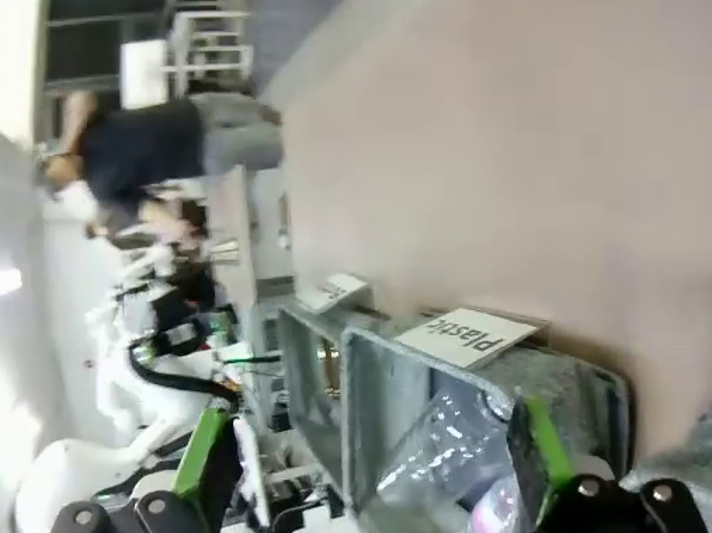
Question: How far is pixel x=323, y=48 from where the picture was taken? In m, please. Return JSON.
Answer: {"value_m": 2.876}

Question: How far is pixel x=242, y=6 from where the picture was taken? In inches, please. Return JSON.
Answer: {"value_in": 176.5}

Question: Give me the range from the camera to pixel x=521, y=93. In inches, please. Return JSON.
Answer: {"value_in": 14.0}

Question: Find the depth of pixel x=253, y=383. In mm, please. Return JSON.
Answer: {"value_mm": 2204}

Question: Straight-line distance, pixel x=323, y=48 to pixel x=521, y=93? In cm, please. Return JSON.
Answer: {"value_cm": 280.5}

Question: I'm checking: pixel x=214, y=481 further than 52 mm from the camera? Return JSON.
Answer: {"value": true}

